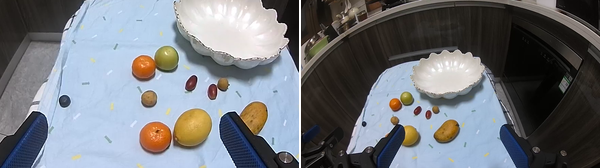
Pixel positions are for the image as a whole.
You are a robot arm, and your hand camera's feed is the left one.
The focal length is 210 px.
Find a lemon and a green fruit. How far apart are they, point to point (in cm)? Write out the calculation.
Lemon: pixel (192, 126), depth ≈ 27.3 cm
Green fruit: pixel (166, 58), depth ≈ 39.0 cm
Difference across the image ≈ 9.6 cm
Depth difference = 39.0 - 27.3 = 11.7 cm
Straight-line distance = sqrt(difference across the image^2 + depth difference^2) = sqrt(9.6^2 + 11.7^2) = 15.1 cm
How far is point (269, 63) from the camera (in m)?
0.369
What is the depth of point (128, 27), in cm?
50.2
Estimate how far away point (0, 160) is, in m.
0.062
